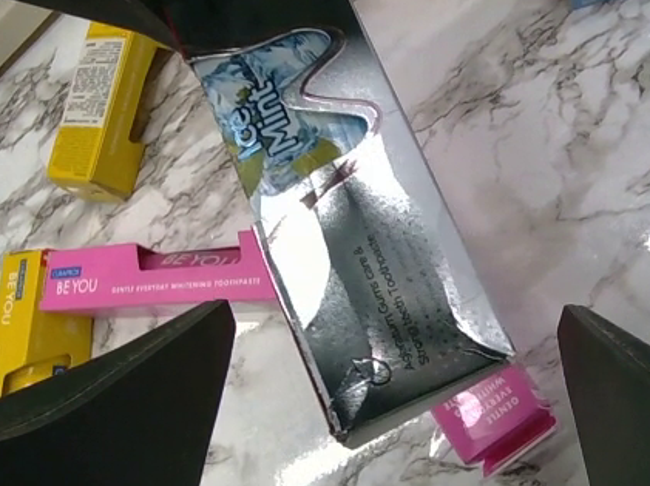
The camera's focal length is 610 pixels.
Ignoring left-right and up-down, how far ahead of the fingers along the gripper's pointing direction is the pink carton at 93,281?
about 10.1 cm
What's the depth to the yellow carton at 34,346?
about 31.5 cm
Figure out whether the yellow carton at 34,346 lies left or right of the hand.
left
